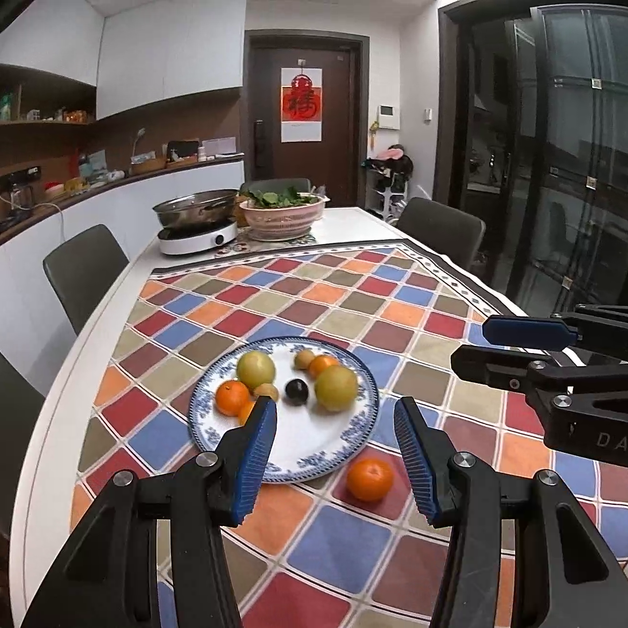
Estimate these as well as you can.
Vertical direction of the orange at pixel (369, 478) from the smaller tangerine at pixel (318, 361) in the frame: down
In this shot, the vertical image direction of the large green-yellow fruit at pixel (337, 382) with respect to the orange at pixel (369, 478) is up.
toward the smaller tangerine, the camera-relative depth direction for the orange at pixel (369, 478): farther
